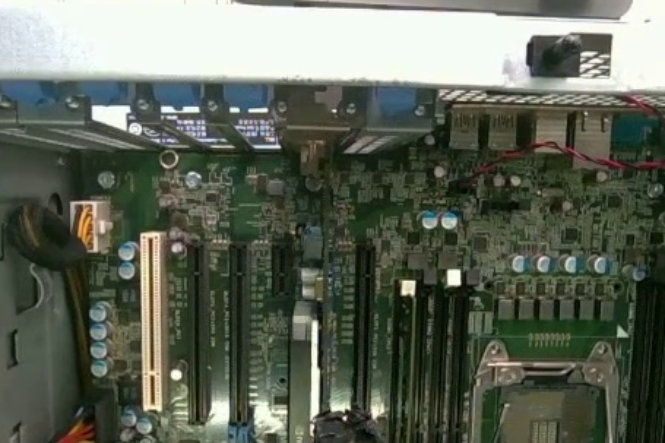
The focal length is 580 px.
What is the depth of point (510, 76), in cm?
13.1
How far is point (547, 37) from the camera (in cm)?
13.0
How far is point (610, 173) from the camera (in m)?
0.283
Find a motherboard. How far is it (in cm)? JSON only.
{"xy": [431, 293], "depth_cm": 27.6}
